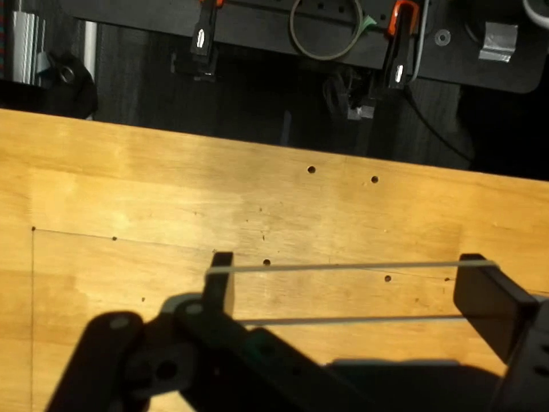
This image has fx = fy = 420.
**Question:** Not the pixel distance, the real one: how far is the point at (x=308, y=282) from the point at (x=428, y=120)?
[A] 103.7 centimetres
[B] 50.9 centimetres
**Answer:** A

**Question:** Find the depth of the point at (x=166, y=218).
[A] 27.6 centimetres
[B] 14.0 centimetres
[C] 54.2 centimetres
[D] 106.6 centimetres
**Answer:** C

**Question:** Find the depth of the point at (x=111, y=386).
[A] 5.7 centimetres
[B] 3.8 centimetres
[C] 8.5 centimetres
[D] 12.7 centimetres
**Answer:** C

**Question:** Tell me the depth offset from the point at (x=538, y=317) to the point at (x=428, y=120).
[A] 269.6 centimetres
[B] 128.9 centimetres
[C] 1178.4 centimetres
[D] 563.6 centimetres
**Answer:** B

